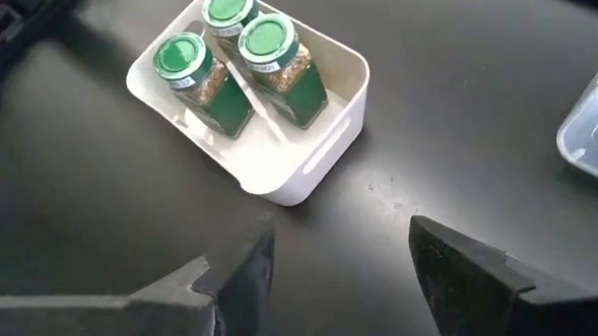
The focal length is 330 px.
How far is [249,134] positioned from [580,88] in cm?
31.9

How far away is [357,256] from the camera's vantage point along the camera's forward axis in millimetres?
291

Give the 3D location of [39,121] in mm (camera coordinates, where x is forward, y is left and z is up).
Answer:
(454, 351, 63)

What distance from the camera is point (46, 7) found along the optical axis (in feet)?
1.64

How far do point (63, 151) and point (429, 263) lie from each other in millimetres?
476

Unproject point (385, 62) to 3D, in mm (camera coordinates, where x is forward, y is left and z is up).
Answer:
(348, -92, 113)

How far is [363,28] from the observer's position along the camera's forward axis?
14.55 inches

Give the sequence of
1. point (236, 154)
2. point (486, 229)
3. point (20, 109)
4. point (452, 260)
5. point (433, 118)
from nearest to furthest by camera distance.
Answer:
1. point (452, 260)
2. point (486, 229)
3. point (433, 118)
4. point (236, 154)
5. point (20, 109)

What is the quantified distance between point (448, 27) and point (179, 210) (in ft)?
1.13

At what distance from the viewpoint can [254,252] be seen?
0.270ft

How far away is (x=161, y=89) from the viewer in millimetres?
335

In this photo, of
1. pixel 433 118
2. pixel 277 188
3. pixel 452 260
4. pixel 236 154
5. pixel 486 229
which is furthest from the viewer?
pixel 236 154

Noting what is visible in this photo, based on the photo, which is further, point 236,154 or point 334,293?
point 236,154

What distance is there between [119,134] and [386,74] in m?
0.32

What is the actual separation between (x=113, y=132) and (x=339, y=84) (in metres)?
0.29

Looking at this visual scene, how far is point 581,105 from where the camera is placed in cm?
25.5

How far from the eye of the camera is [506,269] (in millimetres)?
65

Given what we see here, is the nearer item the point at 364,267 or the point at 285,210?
the point at 364,267

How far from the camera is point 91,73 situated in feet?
1.51

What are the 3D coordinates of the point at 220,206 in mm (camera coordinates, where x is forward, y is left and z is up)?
(342, 80, -40)

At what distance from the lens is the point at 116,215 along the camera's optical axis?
0.37 m

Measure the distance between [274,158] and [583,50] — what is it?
12.31 inches

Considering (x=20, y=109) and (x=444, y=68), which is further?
(x=20, y=109)
